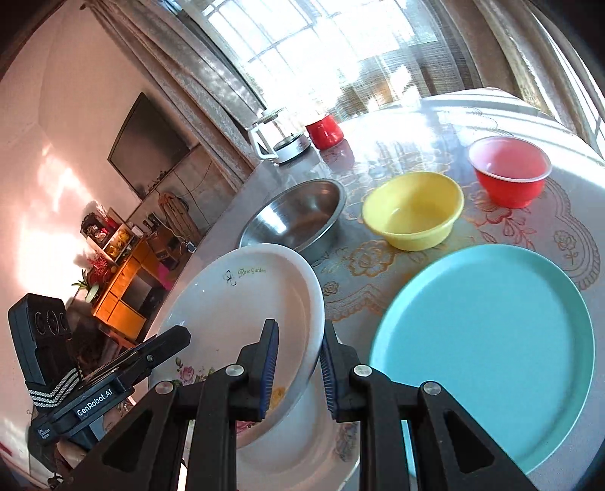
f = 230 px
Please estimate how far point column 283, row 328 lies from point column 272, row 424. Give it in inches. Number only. 2.5
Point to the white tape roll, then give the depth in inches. not visible
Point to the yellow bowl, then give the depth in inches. column 414, row 210, 10.2 inches
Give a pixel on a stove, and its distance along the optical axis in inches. not in the image
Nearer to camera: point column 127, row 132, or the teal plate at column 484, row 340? teal plate at column 484, row 340
